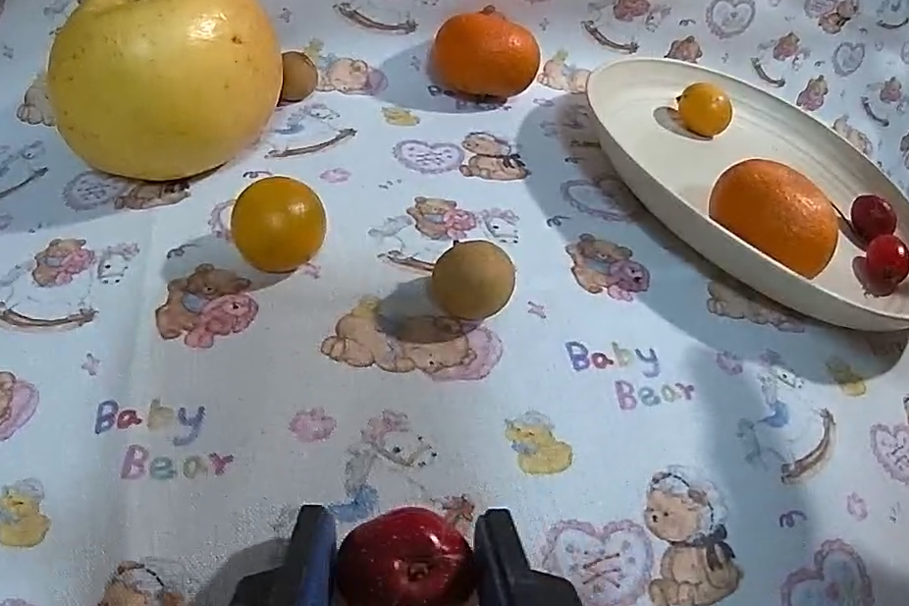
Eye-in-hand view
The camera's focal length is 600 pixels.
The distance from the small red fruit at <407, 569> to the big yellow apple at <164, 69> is 15.7 centimeters.
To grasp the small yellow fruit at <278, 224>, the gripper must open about 2.8 centimeters.
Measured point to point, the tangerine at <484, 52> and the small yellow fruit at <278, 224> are 14.0 centimeters apart.
